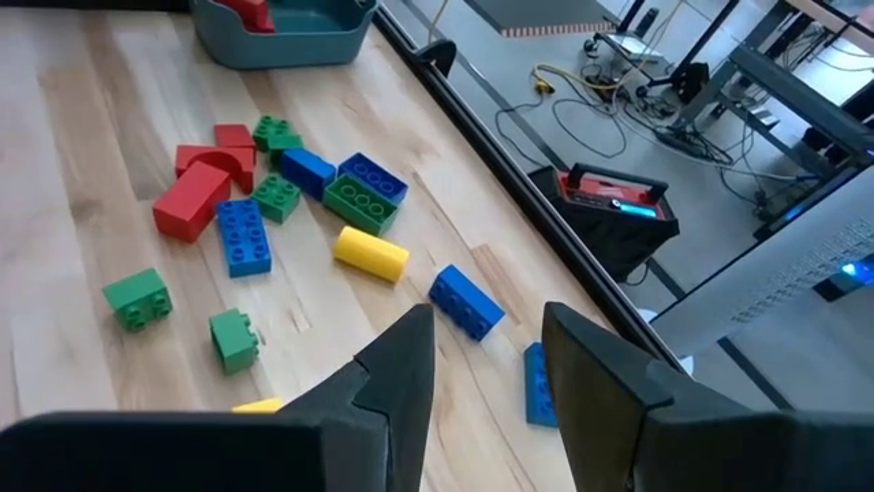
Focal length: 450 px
Can you work out the 3D position of the yellow cylinder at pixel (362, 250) relative to the camera? Please use x right, y down, z forward and give the numbers in cm.
(-6.8, 0.2, 38.0)
